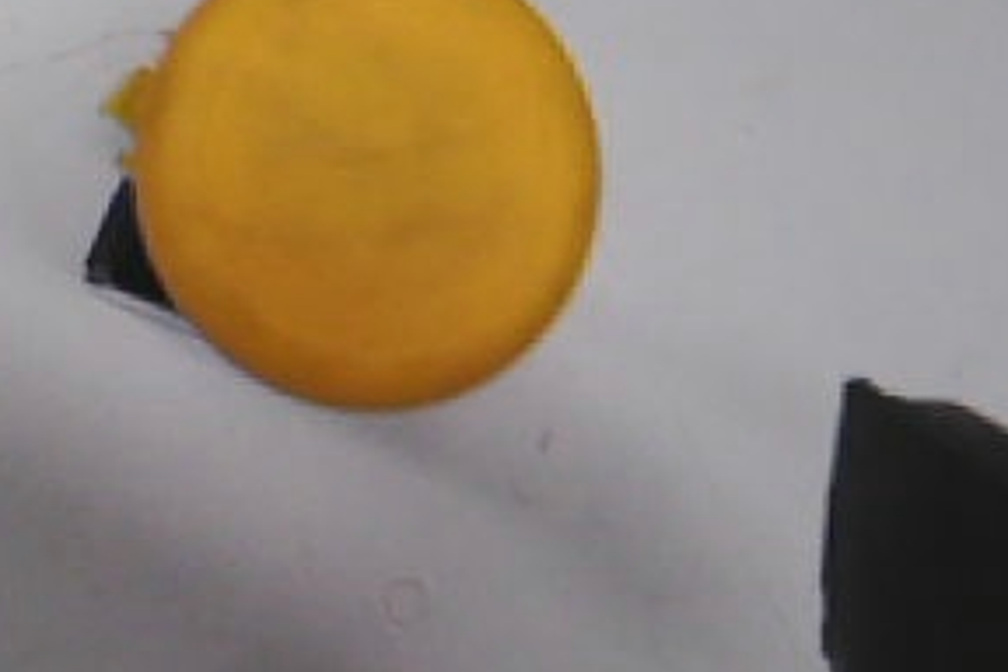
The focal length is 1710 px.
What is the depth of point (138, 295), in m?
0.183
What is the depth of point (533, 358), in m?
0.216
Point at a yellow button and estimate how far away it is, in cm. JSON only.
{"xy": [369, 166], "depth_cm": 13.9}
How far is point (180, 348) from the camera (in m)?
0.209
